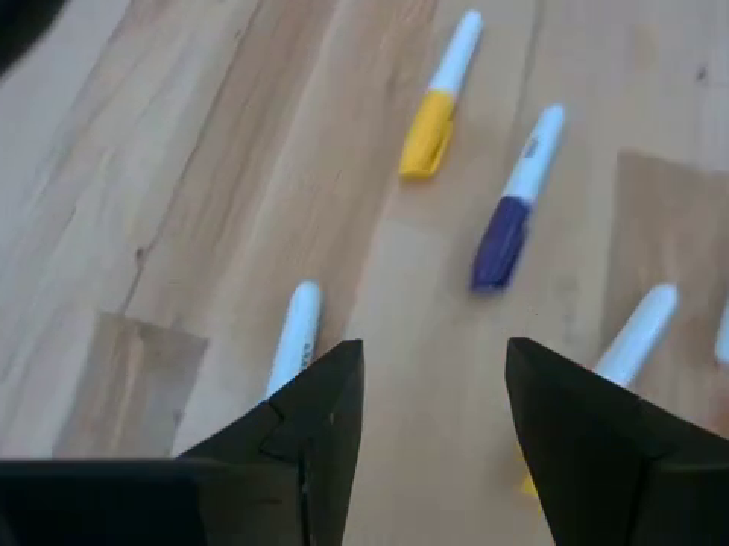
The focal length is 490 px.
**Question:** How far is the spot at (640, 363) from the spot at (292, 411)?
Options: 19.1 cm | 13.4 cm | 9.4 cm | 27.1 cm
**Answer:** 13.4 cm

**Question:** How far is the spot at (369, 385) from the spot at (357, 196)?
Options: 7.1 cm | 54.8 cm | 27.7 cm | 14.0 cm
**Answer:** 7.1 cm

**Question:** How far is the spot at (274, 443) from the spot at (50, 116)?
Options: 39.9 cm | 9.6 cm | 19.6 cm
**Answer:** 19.6 cm

**Question:** Depth estimate for the spot at (274, 443), please.
Options: 6.2 cm | 10.0 cm | 3.8 cm
**Answer:** 6.2 cm

**Question:** Measured from the camera, is the spot at (50, 116) farther than the spot at (369, 385)?
Options: No | Yes
**Answer:** Yes

**Question:** Depth to the spot at (292, 411), please.
Options: 7.1 cm | 1.8 cm | 3.5 cm
**Answer:** 7.1 cm

